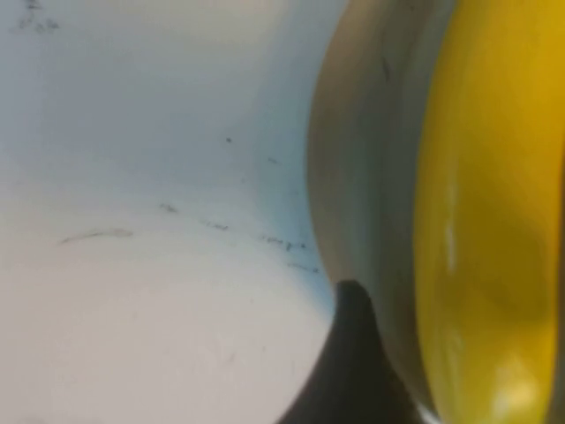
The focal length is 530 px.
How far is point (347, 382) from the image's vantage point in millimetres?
75

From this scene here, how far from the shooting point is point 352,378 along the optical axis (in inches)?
3.02

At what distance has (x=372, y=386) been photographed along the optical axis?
7.5cm

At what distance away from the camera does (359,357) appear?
0.272 feet

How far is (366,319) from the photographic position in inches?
3.81

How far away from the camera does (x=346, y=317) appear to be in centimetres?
9.7

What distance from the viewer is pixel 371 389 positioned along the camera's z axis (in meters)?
0.074

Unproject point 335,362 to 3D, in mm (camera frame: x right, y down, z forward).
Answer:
(9, 22, 82)

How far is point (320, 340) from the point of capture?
18.4cm

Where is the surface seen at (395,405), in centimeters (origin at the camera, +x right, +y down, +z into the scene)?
(1.6, 2.5, 7.0)

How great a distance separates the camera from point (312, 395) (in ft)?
0.241
